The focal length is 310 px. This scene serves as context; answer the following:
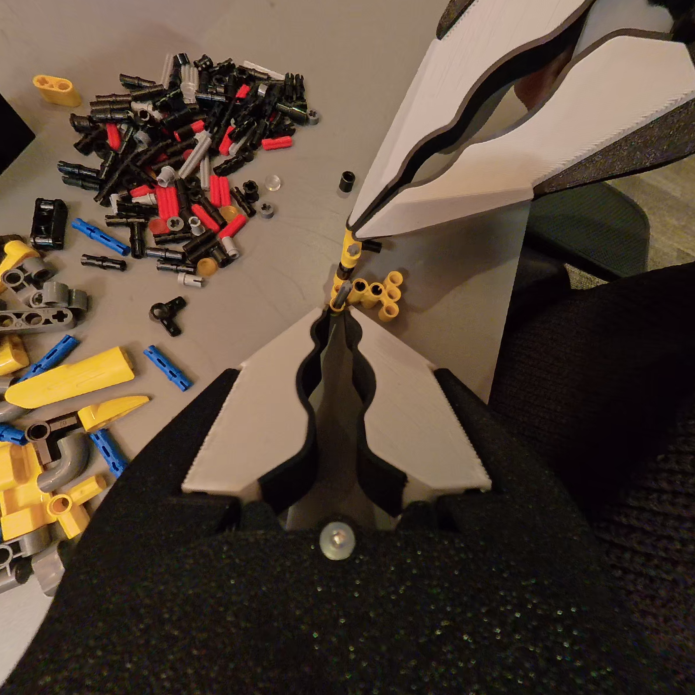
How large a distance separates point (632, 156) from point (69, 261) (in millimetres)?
208

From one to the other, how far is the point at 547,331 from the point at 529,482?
0.16m

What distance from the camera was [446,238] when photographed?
18.1 cm

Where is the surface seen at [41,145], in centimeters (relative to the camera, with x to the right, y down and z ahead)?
(-14.3, -9.4, 14.0)

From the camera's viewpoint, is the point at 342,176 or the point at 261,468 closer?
the point at 261,468

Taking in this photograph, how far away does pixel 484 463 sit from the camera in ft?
0.23

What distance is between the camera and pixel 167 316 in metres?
0.13

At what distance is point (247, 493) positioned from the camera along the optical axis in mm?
63

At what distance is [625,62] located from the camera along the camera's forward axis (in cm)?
8.5

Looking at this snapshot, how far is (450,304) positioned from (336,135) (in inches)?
4.63

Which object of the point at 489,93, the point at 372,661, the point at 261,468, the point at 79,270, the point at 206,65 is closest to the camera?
the point at 372,661

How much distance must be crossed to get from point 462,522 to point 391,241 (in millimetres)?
145

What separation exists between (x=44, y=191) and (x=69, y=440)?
112 millimetres

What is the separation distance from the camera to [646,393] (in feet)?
0.49

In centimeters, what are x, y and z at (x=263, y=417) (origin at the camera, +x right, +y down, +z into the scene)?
(-2.1, 1.8, 7.9)

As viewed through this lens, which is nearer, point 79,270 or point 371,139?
point 79,270

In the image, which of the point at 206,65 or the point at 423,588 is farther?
the point at 206,65

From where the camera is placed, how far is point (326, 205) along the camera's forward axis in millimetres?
168

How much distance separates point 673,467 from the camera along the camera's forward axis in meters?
0.11

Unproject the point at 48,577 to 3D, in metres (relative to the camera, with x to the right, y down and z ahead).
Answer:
(-0.101, 0.077, 0.105)

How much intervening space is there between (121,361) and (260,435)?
3.42 inches

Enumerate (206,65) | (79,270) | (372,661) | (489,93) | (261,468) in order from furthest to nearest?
(206,65)
(79,270)
(489,93)
(261,468)
(372,661)

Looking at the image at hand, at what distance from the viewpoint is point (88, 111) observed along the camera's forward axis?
0.488ft
